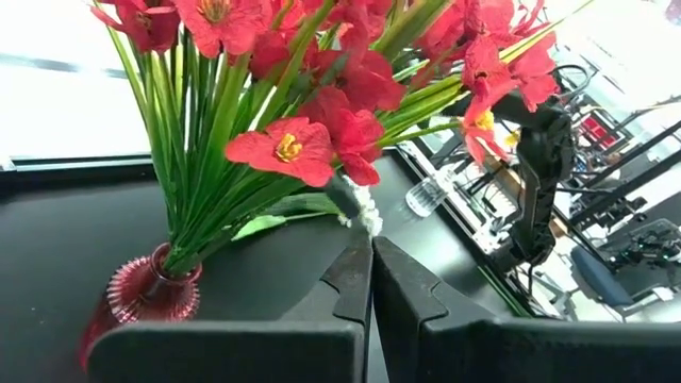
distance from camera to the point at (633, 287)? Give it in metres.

2.662 metres

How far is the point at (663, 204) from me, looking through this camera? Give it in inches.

90.9 inches

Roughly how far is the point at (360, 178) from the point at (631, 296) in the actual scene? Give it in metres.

3.465 metres

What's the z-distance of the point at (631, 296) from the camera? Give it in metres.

2.663 metres

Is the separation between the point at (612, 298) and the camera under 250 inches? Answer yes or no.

yes

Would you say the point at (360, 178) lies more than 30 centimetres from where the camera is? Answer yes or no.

no

